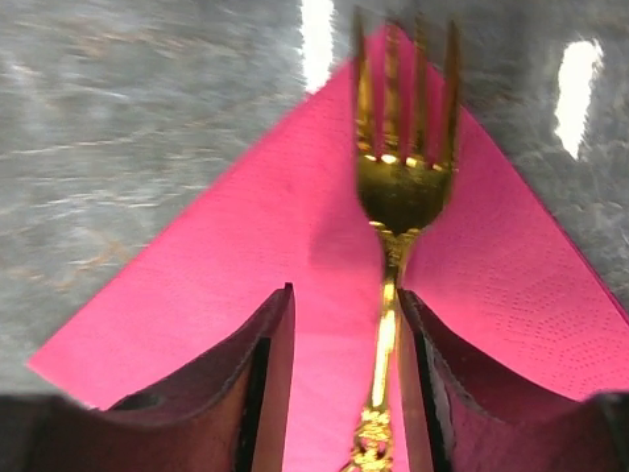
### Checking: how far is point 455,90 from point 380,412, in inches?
4.5 in

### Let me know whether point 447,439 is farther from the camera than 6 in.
no

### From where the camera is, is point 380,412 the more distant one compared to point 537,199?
yes

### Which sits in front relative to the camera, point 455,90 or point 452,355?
point 452,355

